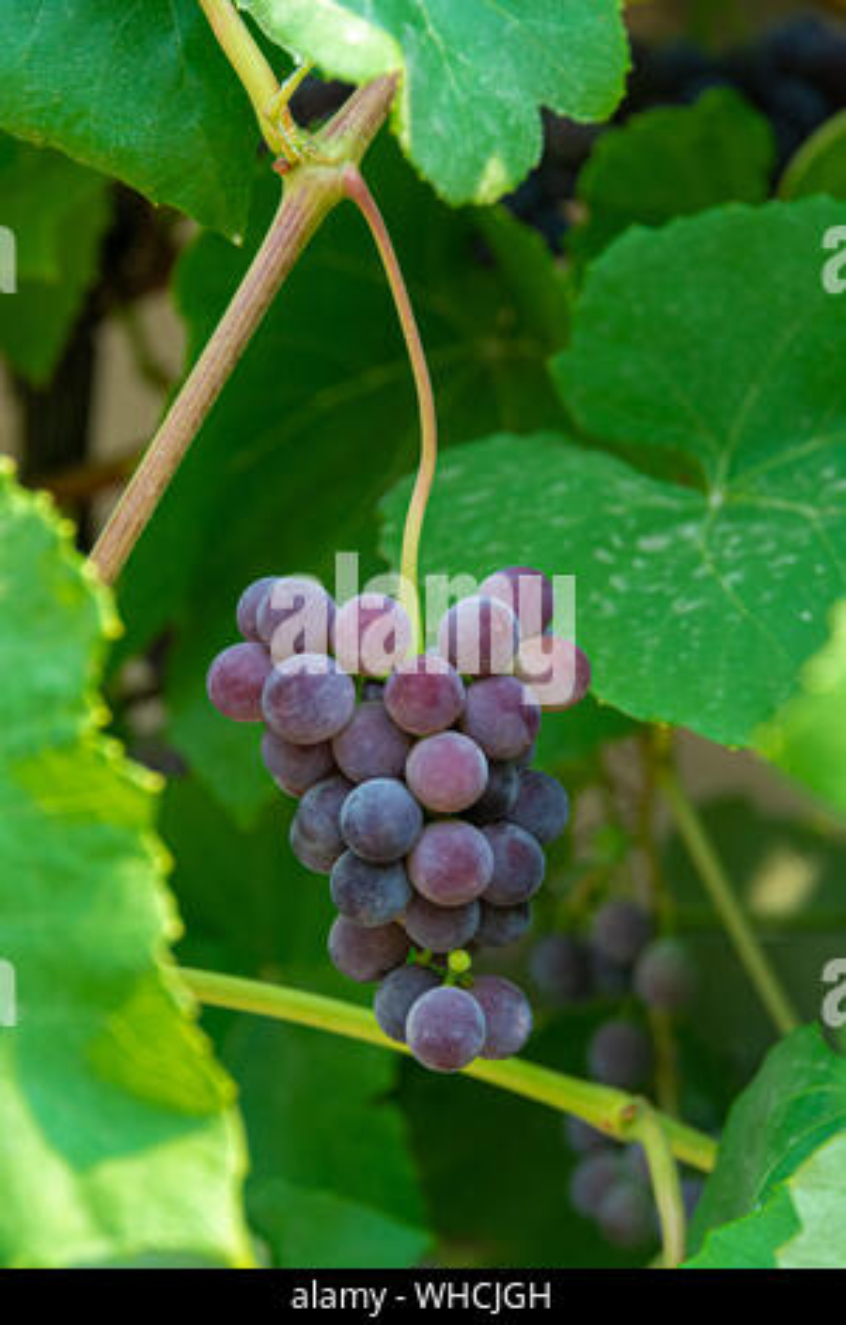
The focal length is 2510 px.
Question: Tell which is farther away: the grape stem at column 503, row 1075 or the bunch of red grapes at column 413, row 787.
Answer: The grape stem.

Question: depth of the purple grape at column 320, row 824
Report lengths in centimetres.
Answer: 49.7 cm.

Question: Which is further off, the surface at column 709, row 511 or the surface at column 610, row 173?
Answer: The surface at column 610, row 173.

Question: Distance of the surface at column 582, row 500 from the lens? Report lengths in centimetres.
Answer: 64.5 cm.

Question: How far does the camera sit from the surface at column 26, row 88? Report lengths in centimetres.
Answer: 57.6 cm.

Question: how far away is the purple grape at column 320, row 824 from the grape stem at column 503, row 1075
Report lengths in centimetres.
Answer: 11.5 cm.

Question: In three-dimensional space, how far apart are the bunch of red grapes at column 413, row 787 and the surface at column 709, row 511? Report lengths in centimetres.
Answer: 20.2 cm.

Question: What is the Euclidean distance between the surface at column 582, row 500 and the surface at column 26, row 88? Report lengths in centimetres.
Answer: 17.4 cm.

